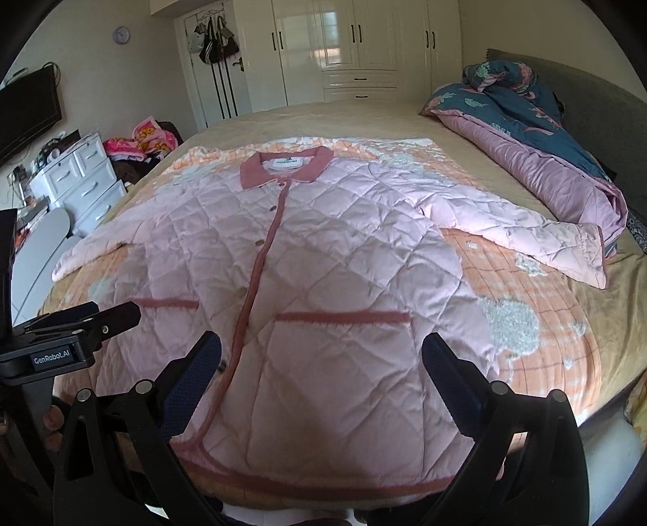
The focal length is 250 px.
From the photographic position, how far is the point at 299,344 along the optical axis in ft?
0.762

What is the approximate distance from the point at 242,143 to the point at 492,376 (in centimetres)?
103.5

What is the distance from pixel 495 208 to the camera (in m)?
0.364

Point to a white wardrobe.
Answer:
(356, 49)

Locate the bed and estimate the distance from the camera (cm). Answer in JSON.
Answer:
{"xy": [324, 117], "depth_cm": 108.6}

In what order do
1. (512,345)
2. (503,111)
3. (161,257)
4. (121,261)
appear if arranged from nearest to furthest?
(512,345) → (161,257) → (121,261) → (503,111)

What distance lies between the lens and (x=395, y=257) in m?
0.305

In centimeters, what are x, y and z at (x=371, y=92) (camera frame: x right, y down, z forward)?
(52.3, -184.7, 213.2)

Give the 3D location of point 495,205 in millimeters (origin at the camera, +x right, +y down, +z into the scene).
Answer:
(330, -115, 375)

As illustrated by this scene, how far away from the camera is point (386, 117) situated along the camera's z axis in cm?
104.6

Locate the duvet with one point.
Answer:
[546, 154]

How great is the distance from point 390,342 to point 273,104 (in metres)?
2.769

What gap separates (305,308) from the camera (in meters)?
0.267

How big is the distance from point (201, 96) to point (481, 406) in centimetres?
374.6

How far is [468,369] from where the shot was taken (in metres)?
0.073

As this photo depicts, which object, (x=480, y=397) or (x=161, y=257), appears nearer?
(x=480, y=397)

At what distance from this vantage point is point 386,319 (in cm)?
24.3

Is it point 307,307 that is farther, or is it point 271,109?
point 271,109

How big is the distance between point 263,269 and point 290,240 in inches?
2.65

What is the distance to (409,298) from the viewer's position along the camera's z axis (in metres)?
0.256
